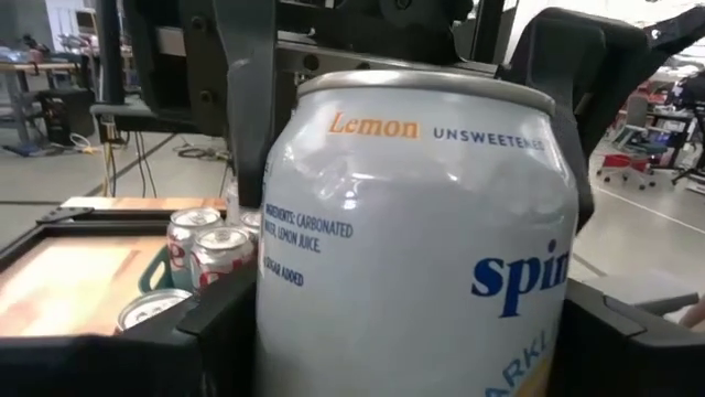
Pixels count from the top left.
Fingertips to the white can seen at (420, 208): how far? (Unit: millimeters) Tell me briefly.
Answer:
Roughly 59 mm.
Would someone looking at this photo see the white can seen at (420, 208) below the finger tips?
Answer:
No.
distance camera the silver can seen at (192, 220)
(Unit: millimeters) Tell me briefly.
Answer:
411 mm, roughly.
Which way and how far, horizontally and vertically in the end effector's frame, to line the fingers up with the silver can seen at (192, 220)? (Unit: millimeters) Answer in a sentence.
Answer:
It's 200 mm left and 104 mm down.
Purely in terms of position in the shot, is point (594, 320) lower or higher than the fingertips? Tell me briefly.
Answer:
In the shot, point (594, 320) appears lower than the fingertips.
